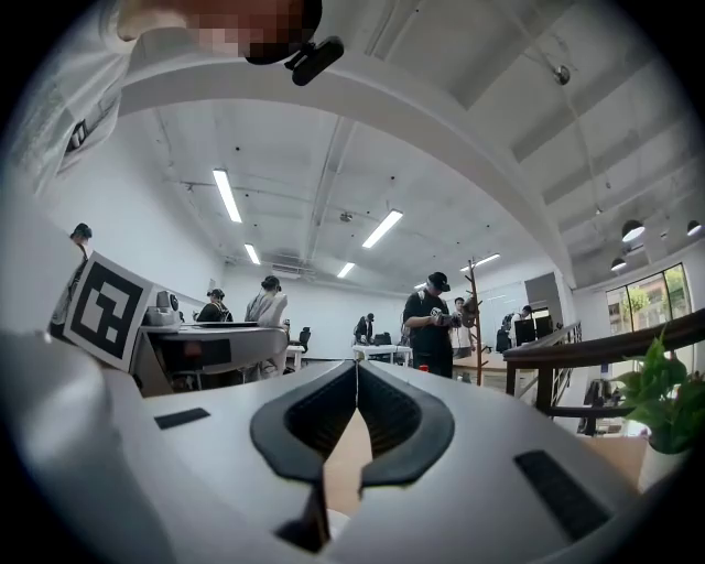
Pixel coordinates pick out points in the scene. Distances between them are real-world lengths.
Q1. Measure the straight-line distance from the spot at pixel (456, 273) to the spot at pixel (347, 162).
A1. I get 17.9 ft.

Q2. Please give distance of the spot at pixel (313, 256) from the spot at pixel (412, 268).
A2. Estimated: 11.7 ft.

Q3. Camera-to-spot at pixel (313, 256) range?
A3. The spot at pixel (313, 256) sits about 16.9 ft away.

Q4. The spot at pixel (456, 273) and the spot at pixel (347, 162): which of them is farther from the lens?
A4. The more distant is the spot at pixel (456, 273).

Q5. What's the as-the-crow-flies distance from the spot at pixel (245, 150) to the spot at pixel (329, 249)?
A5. Just about 11.2 ft.

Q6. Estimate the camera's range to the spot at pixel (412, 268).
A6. 19.7 ft, roughly.

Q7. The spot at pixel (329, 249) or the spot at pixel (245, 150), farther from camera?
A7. The spot at pixel (329, 249) is further.

